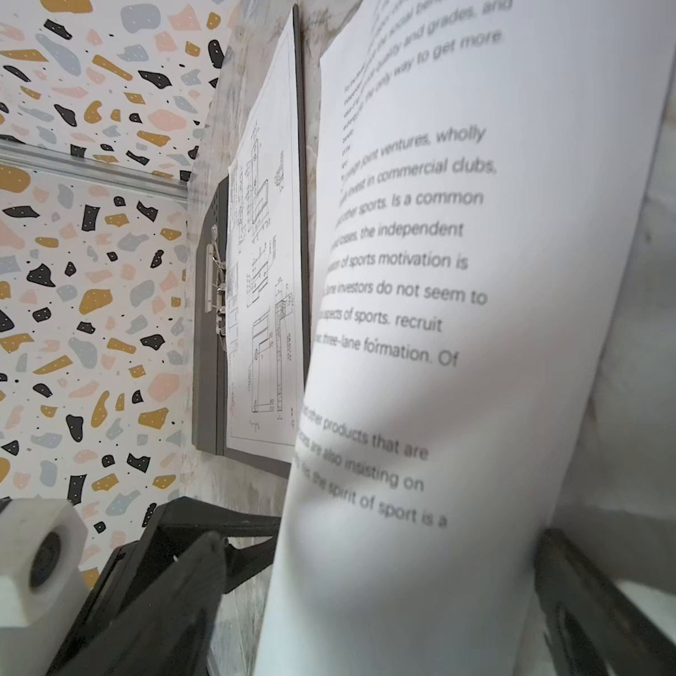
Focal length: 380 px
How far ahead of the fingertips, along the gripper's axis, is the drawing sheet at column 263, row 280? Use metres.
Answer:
The drawing sheet at column 263, row 280: 0.233 metres.
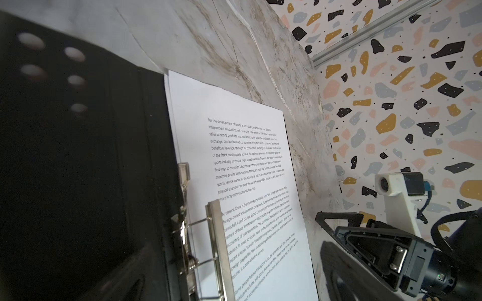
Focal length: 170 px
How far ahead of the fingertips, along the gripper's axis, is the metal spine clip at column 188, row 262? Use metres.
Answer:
The metal spine clip at column 188, row 262: 0.011 metres.
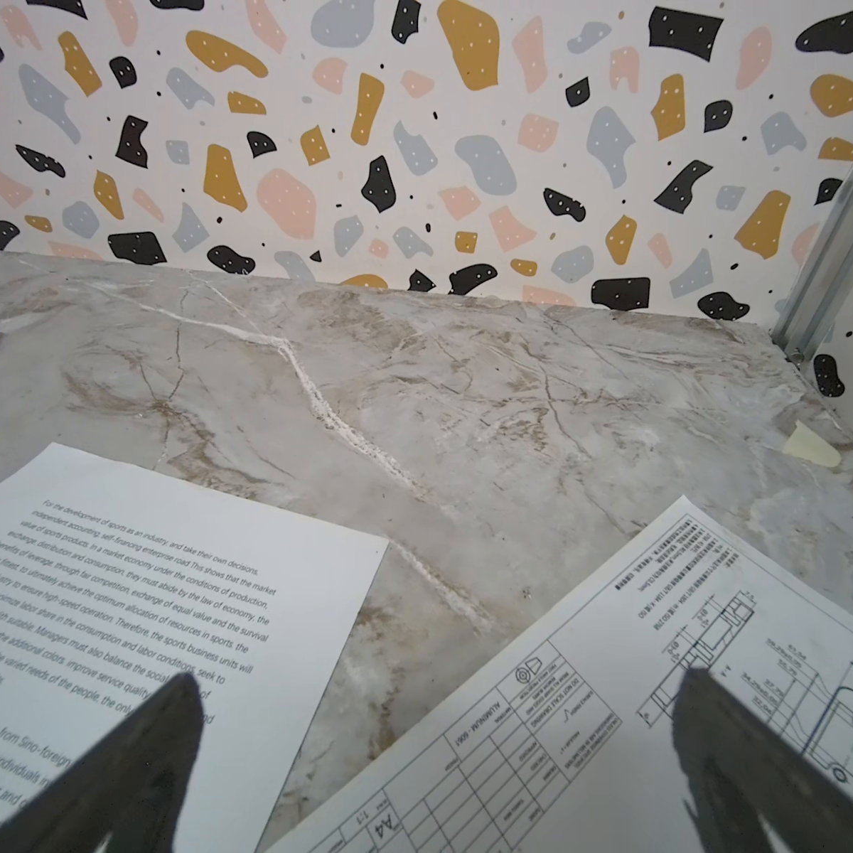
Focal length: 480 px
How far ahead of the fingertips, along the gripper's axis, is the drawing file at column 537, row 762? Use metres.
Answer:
The drawing file at column 537, row 762: 0.040 metres.
